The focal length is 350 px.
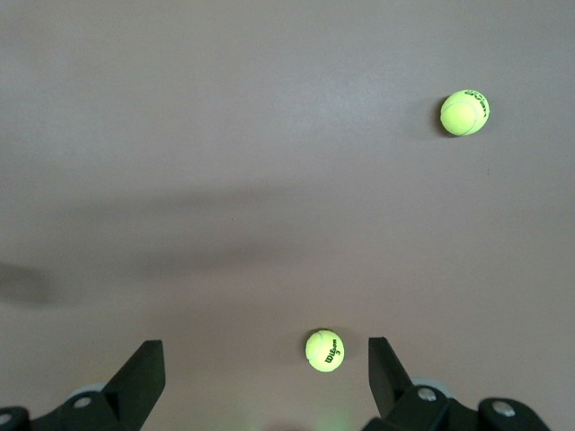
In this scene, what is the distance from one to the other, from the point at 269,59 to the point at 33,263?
21.37 inches

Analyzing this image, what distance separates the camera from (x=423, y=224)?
0.596 metres

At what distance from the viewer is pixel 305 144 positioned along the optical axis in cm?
56.9

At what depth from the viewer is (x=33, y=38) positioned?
0.536 m

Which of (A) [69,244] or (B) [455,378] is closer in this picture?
(A) [69,244]

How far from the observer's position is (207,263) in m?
0.613

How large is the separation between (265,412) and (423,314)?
0.360 m

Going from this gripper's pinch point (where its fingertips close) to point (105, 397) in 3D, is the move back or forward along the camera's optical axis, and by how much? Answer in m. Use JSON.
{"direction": "back", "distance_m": 0.052}

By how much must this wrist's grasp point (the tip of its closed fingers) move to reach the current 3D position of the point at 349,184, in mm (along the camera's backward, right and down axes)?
(-418, 110, -114)

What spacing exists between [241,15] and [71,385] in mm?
736

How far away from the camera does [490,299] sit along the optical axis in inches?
24.57

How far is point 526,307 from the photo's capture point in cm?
62.7

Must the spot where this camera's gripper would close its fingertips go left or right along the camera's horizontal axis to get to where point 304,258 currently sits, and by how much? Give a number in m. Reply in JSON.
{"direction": "right", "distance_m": 0.036}

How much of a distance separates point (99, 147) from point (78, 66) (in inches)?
5.00

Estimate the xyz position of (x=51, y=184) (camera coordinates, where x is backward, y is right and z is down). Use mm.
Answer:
(-584, -404, -55)

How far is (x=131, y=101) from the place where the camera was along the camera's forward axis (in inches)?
21.86

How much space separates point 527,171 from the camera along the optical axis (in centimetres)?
57.5

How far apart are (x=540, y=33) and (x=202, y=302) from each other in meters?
0.703

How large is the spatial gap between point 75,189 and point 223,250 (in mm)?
270

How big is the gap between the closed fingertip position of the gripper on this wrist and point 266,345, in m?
0.516

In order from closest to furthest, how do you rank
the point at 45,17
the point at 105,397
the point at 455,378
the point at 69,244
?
the point at 105,397 → the point at 45,17 → the point at 69,244 → the point at 455,378

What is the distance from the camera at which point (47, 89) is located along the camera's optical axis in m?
0.552

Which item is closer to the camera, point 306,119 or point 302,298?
point 306,119

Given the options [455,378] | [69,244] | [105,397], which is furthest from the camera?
[455,378]

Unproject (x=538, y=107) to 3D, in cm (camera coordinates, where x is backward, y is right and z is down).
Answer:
(-55.3, 40.0, -17.6)

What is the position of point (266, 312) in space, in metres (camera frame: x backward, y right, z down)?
(-0.632, -0.042, 0.173)

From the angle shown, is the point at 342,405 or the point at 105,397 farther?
the point at 342,405
